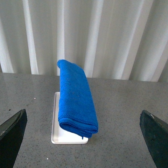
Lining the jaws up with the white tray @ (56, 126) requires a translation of 2.0 inches left and 10.4 inches down.
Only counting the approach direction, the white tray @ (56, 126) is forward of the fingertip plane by 9.7 inches.
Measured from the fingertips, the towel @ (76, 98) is 10.4 inches away.
